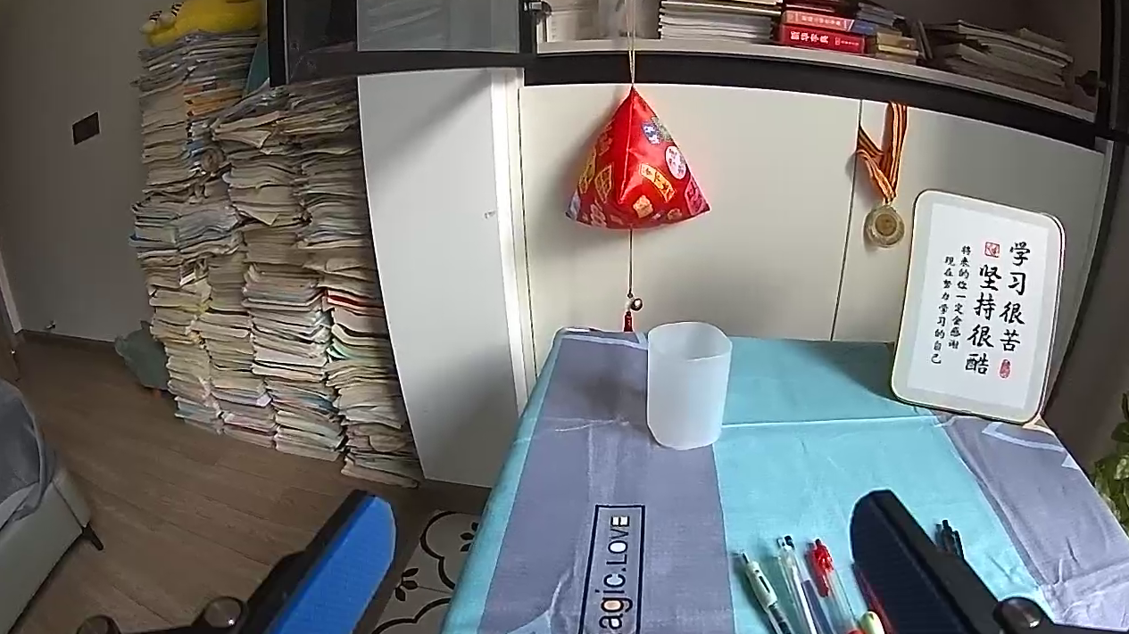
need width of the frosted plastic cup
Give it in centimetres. About 7.1 cm across.
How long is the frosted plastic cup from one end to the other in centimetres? around 11.6 cm
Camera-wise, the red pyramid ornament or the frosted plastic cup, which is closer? The frosted plastic cup is closer to the camera.
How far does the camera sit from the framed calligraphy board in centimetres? Maybe 51.4 cm.
